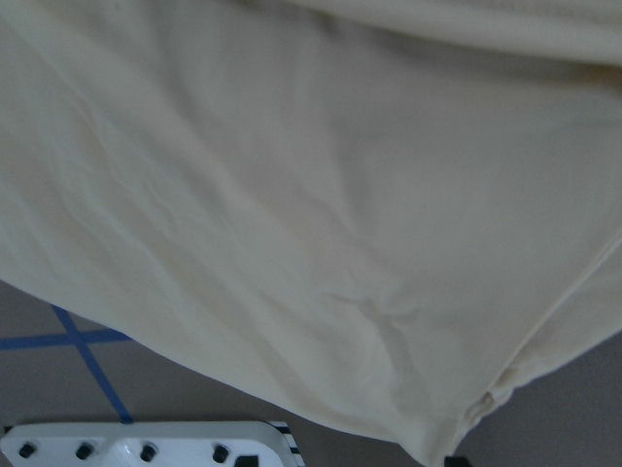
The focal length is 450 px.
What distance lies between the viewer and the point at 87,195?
10.74 inches

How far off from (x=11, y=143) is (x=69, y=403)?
0.749 feet

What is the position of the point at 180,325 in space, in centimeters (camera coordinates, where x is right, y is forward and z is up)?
(-8.8, 29.9, -6.2)

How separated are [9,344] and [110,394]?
9.4cm

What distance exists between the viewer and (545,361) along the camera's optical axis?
23.7 cm

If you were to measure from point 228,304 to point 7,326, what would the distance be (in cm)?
20.7

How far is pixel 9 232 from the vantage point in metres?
0.30

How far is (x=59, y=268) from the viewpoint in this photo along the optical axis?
30.2cm

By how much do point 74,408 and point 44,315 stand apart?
0.318ft

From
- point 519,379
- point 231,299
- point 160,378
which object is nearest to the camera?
point 519,379

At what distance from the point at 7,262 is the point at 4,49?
15.4cm

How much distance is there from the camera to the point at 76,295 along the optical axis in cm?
31.3

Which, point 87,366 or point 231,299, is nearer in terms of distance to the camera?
point 231,299

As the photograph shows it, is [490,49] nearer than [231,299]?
Yes

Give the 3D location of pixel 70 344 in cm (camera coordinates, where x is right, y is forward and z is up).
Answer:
(-18.7, 34.7, -8.7)

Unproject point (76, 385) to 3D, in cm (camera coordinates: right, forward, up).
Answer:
(-19.3, 36.7, -12.6)

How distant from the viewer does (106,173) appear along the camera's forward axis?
262 mm

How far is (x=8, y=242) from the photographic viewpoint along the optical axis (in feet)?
1.01

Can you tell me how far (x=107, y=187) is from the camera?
267 millimetres

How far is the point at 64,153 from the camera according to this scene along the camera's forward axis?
0.863 feet

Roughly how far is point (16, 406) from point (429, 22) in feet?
1.48

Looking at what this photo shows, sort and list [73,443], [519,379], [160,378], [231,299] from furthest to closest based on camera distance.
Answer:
[73,443] → [160,378] → [231,299] → [519,379]

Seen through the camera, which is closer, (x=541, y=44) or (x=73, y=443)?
(x=541, y=44)
